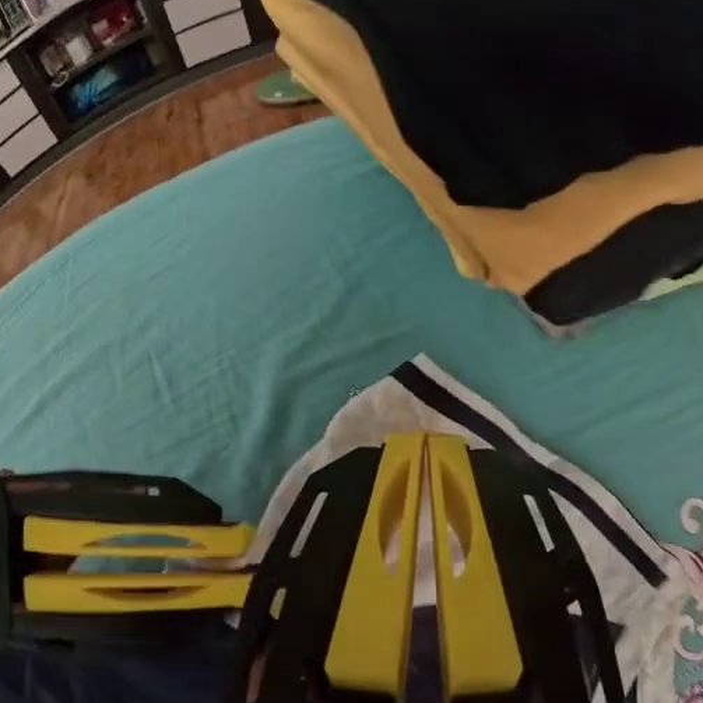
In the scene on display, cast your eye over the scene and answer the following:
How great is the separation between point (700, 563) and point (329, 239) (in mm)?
377

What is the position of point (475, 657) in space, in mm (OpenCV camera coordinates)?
(19, 50, 49)

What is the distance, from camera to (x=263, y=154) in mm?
416

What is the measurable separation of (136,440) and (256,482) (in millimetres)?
106

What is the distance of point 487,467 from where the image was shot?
0.094 meters

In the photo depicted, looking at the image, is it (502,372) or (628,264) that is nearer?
(628,264)

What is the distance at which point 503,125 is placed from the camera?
0.092m

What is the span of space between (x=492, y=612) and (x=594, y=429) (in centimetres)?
21.6

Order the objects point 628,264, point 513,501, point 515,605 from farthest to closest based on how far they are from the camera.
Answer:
point 628,264 > point 513,501 > point 515,605

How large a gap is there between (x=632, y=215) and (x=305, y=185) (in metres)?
0.325

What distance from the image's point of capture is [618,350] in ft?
0.823

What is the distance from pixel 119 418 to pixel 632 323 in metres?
0.408

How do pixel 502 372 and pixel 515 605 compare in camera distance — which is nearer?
pixel 515 605

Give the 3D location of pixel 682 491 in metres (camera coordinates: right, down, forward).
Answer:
(0.224, 0.084, 0.190)

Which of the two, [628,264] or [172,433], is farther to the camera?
[172,433]

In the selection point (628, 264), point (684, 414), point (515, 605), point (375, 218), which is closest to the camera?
point (515, 605)

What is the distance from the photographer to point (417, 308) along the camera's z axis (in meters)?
0.288

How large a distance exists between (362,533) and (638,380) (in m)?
0.261

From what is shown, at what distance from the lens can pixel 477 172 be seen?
0.105 meters

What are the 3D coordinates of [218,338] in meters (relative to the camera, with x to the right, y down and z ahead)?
(-0.102, -0.012, 0.298)

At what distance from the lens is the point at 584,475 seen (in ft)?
0.656

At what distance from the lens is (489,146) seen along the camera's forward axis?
0.098 m

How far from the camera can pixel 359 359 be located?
0.272 metres
